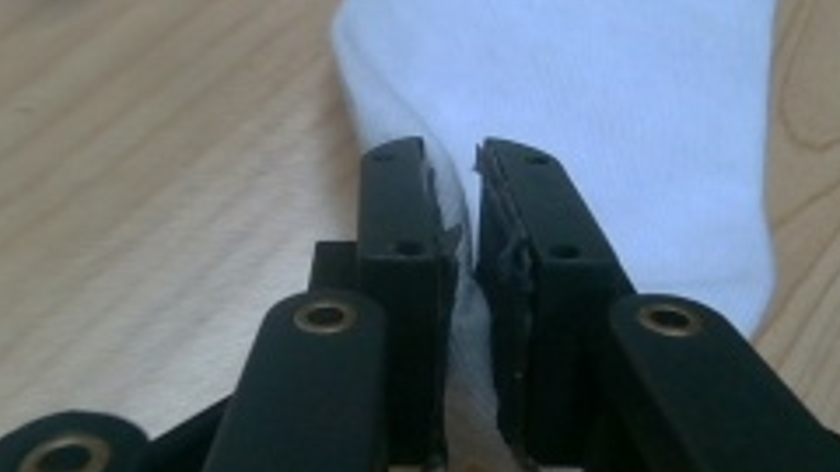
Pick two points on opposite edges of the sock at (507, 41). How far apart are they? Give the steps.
True size ≈ 8.6 cm
Edge pixels: (337, 24), (769, 67)
Size in the image = √((769 - 337)² + (67 - 24)²) = 434 px
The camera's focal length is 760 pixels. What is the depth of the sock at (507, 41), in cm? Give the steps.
Depth = focal length × true size / size in the image = 760 × 8.6 / 434 = 15.1 cm
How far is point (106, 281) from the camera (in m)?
0.115
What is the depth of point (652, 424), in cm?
6.4
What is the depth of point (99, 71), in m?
0.132
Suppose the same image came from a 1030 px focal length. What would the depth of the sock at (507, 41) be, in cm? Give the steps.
Depth = focal length × true size / size in the image = 1030 × 8.6 / 434 = 20.4 cm
